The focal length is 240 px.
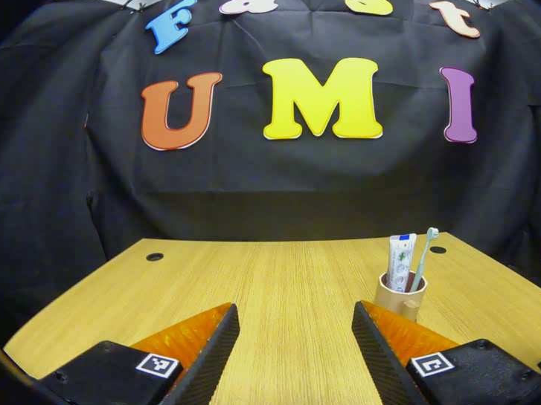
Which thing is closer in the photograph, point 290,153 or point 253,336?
point 253,336

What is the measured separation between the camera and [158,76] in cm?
59.1

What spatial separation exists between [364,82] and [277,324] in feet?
2.166

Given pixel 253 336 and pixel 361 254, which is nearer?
pixel 253 336

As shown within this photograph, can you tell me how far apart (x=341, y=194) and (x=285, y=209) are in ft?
0.498

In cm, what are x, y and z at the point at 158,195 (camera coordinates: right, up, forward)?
(-33.7, 2.5, 65.6)

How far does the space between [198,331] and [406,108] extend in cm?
67.2

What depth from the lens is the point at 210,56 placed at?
0.576 meters

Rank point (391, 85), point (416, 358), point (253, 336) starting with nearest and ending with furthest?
point (416, 358) → point (253, 336) → point (391, 85)

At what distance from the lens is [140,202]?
665mm

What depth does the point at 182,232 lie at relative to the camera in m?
0.671

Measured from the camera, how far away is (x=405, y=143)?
21.10 inches

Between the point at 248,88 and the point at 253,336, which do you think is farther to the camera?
the point at 248,88

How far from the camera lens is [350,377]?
195 millimetres

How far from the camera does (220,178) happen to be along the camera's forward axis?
0.634 meters

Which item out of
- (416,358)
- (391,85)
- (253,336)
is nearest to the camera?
(416,358)

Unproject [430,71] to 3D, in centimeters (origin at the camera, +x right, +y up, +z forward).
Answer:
(43.2, 43.4, 45.9)

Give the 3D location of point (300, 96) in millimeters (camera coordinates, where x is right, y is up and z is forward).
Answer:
(70, 315, 563)

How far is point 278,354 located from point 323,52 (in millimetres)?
764

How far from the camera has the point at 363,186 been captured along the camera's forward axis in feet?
1.869

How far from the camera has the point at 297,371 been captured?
8.66 inches

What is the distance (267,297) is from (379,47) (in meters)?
0.777

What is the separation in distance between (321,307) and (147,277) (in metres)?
0.378
